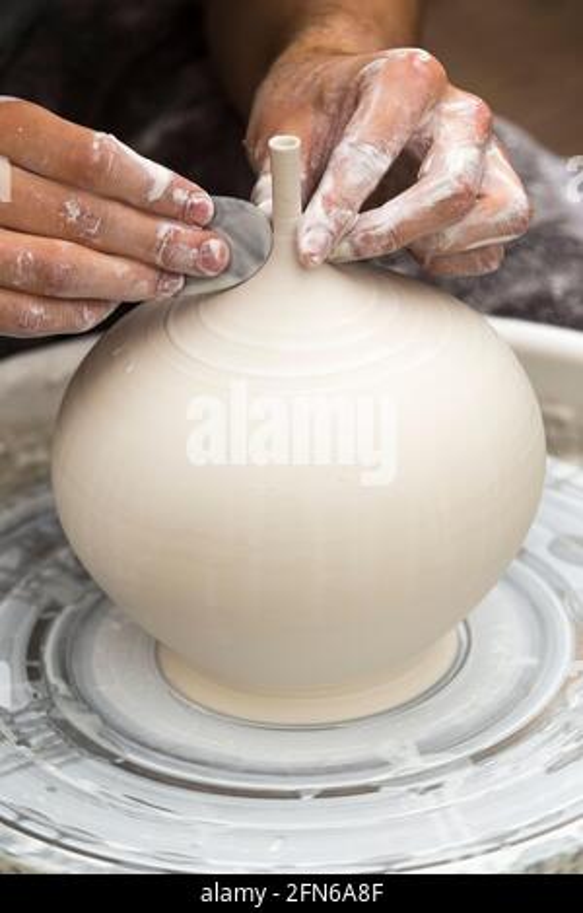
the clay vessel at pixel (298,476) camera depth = 882 millimeters
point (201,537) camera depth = 892 millimeters
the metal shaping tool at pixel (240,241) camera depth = 913 millimeters
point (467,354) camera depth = 924 millimeters
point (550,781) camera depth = 908 millimeters
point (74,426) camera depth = 936 millimeters
